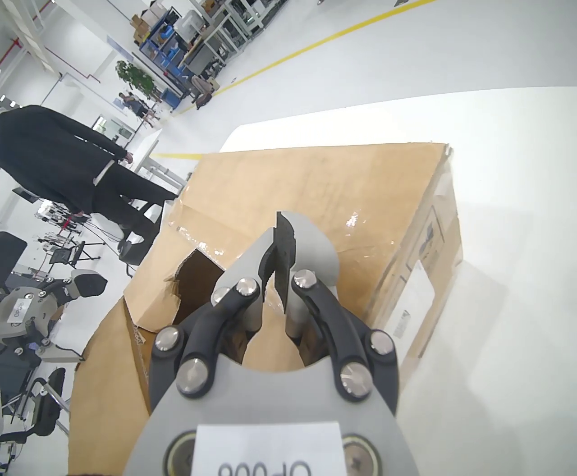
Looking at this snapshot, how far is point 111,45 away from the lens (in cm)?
451.1

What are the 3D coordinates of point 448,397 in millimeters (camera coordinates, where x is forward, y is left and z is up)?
(161, -132, -139)

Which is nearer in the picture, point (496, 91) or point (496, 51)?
point (496, 91)

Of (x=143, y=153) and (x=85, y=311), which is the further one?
(x=85, y=311)

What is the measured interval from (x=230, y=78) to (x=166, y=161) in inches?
66.39

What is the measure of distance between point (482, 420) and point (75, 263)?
5338 millimetres

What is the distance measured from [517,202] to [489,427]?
188 mm

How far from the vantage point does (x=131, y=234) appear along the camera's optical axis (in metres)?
1.984

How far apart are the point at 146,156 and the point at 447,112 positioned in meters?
2.050

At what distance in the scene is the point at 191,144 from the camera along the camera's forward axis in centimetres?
309.7

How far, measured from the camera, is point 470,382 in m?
0.157

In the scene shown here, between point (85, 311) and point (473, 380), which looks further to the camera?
point (85, 311)

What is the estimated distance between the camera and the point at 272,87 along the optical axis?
7.291ft

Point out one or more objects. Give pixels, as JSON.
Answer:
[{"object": "box", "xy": [315, 189]}]

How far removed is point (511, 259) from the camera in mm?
172

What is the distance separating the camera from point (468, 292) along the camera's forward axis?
0.601 feet

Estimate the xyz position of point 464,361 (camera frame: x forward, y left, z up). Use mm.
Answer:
(165, -147, -111)

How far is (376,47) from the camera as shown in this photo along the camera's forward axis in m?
1.448
